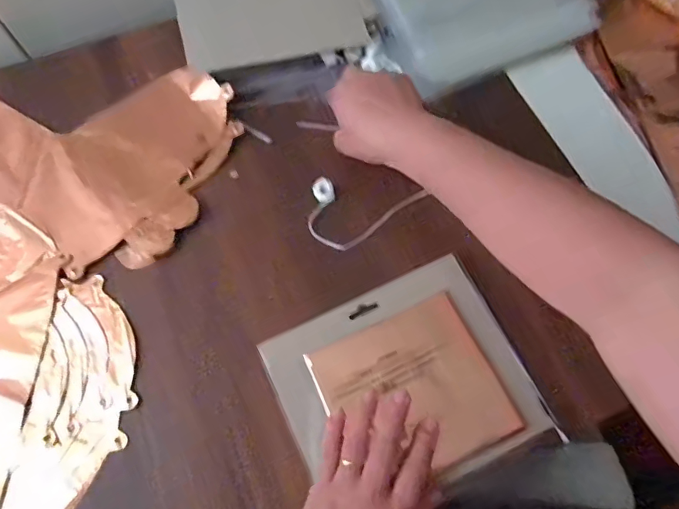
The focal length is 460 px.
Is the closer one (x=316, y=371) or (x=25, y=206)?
(x=316, y=371)

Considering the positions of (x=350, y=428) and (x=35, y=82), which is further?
(x=35, y=82)

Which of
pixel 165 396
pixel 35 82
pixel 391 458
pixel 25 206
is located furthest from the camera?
pixel 35 82

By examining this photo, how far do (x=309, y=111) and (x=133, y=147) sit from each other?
181 millimetres

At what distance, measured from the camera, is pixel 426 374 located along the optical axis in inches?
15.41

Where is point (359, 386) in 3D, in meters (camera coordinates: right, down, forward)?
(0.016, 0.110, 0.385)

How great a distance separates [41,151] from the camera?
1.544ft

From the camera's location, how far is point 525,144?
503 millimetres

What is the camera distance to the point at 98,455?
0.36 metres

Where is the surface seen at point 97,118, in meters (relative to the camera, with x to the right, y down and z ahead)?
(-0.251, -0.141, 0.482)

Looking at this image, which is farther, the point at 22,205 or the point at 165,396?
the point at 22,205

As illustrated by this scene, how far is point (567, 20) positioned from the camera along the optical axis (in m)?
0.55

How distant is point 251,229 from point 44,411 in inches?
8.92

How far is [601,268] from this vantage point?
0.30 metres

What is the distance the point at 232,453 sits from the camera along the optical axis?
14.48 inches

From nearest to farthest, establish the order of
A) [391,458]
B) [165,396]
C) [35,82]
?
1. [391,458]
2. [165,396]
3. [35,82]

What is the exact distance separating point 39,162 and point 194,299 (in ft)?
0.73

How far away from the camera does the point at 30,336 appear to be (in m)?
0.39

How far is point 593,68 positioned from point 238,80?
390 mm

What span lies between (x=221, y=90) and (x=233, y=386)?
29.7 cm

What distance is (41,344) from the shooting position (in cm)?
39.0

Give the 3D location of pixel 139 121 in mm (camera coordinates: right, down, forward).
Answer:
(-204, -136, 473)

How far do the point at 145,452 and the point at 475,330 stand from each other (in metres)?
0.29
